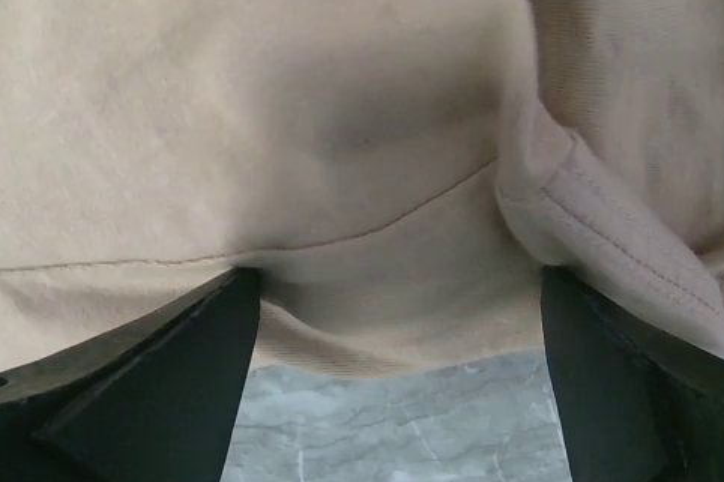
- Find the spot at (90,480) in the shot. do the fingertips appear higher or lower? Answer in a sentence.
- The fingertips are higher in the shot.
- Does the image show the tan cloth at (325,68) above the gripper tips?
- Yes.
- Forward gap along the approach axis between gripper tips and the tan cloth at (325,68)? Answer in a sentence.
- Projected onto the approach axis, the distance from the fingertips to the tan cloth at (325,68) comes to 0.8 in.
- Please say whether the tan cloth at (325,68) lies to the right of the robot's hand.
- no
